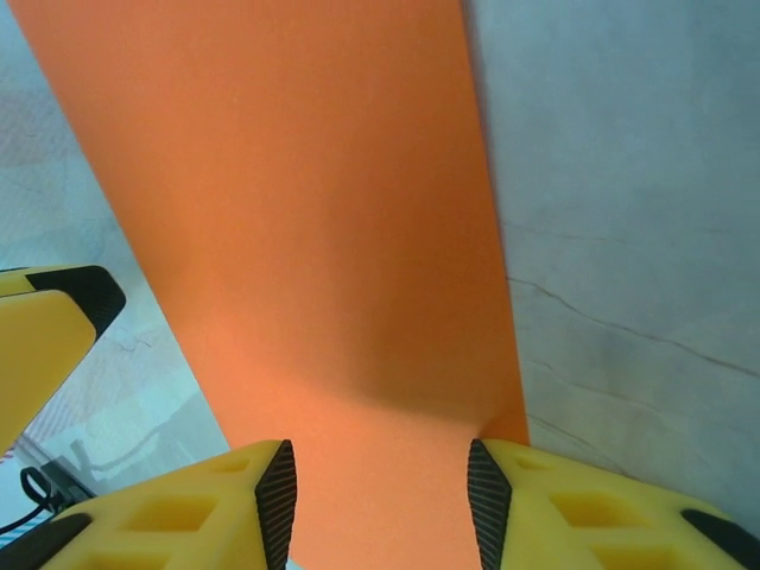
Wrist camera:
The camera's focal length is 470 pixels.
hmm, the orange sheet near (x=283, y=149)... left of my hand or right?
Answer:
Left.
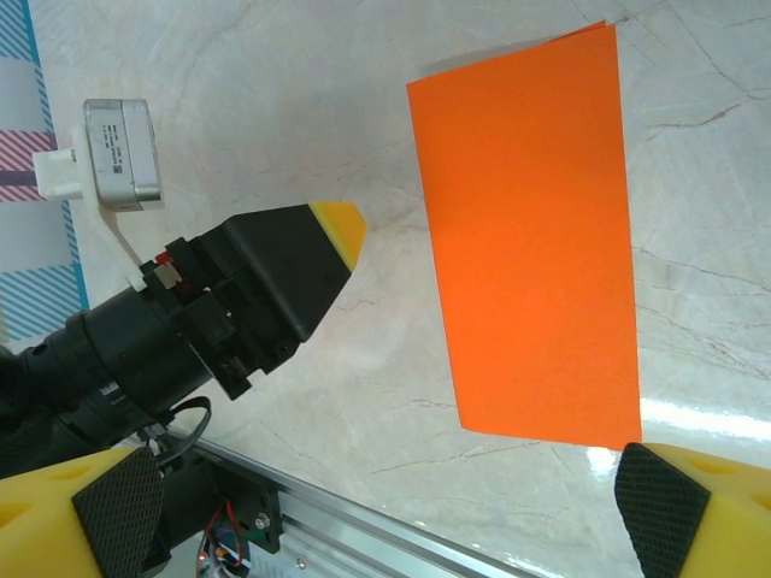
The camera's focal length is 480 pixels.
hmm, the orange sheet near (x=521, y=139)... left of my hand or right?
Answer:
Right.
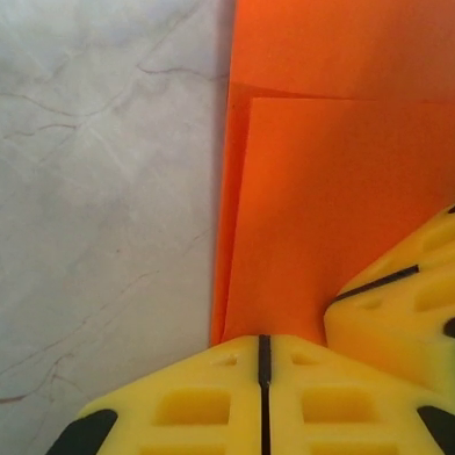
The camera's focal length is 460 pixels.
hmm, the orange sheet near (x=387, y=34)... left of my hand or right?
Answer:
Right.
